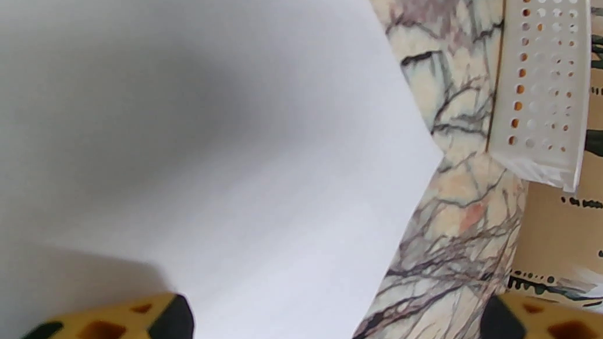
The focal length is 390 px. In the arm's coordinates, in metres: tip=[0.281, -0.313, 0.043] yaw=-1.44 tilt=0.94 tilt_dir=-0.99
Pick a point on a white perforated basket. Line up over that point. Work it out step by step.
White perforated basket: at (539, 124)
Going straight down, the gripper lands at: (232, 266)
Offset right in the picture ≈ 0.258 m
Offset up in the picture ≈ 0.027 m
Picture right, in the arm's axes = (cos(yaw), sin(yaw)) = (cos(-1.44), sin(-1.44)) = (0.130, -0.991)
Picture up, in the arm's axes = (-sin(yaw), cos(yaw)) = (0.991, 0.130)
Move = offset right · picture right + offset up · picture up = 0.258 · (0.130, -0.991) + 0.027 · (0.991, 0.130) = (0.060, -0.252) m
Goal = tip + move = (0.281, -0.313) + (0.060, -0.252) = (0.341, -0.565) m
Length of the move = √(0.060² + (-0.252)²) = 0.259 m
Lined up to begin with (within 0.02 m)? 0.259 ≥ 0.02, so no
